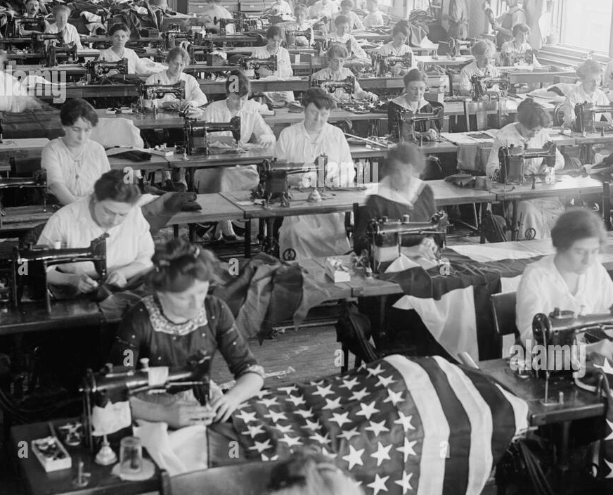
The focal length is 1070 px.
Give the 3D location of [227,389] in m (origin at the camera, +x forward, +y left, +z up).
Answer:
(3.71, 0.27, -0.49)

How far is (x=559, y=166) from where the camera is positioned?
22.7 feet

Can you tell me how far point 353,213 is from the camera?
6366 millimetres

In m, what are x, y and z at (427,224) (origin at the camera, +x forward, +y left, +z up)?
(4.99, -0.57, 0.11)

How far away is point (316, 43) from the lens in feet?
44.0

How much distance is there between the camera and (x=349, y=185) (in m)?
6.47

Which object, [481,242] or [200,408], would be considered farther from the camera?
[481,242]

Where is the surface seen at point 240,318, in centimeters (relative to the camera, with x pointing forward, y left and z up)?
(476, 29, -31)

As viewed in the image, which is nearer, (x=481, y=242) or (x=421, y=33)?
(x=481, y=242)

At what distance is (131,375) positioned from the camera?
3219 millimetres

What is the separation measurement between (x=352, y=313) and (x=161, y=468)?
1.93 m

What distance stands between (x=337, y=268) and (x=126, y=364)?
159 centimetres

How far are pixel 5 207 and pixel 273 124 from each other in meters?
2.84

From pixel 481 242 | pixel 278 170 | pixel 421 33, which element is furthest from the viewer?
pixel 421 33

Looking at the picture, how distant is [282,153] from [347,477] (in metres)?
4.49

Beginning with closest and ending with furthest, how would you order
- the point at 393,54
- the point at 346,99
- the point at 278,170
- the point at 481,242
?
1. the point at 278,170
2. the point at 481,242
3. the point at 346,99
4. the point at 393,54

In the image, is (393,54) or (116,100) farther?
(393,54)

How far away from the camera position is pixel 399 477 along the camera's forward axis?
335 centimetres

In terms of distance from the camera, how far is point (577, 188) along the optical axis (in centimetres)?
658

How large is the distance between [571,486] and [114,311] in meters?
1.91

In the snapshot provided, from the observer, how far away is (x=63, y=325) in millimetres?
4249

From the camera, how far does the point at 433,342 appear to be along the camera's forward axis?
4.89 m

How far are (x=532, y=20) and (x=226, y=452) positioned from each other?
11752 mm
